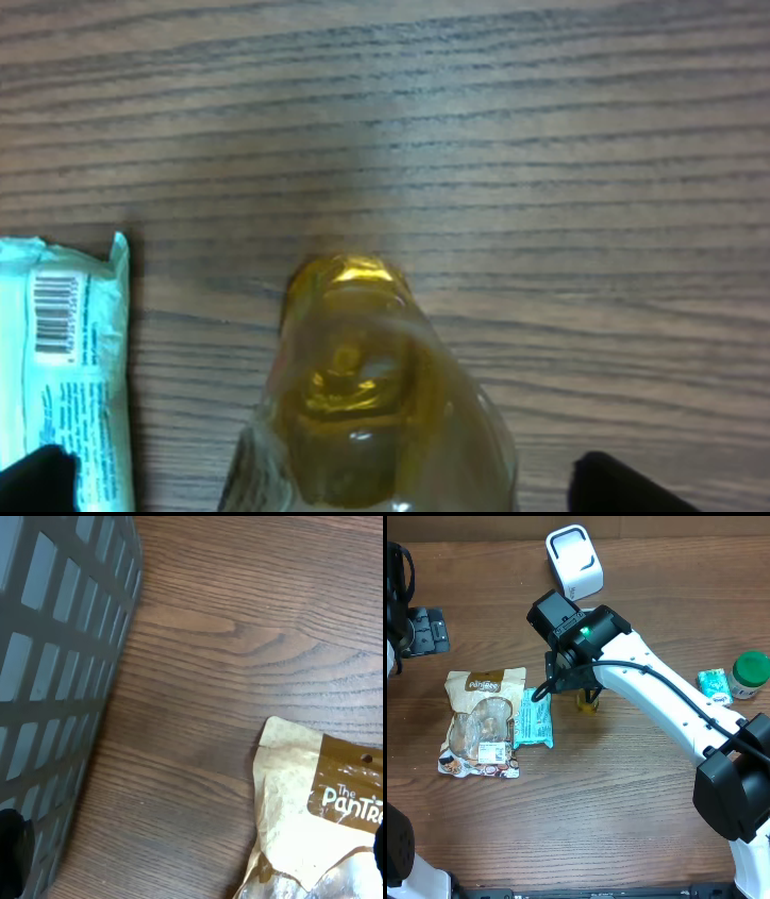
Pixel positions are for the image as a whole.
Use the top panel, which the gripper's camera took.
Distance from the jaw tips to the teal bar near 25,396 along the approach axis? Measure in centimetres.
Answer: Approx. 7.5 centimetres
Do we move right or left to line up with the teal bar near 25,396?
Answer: Left
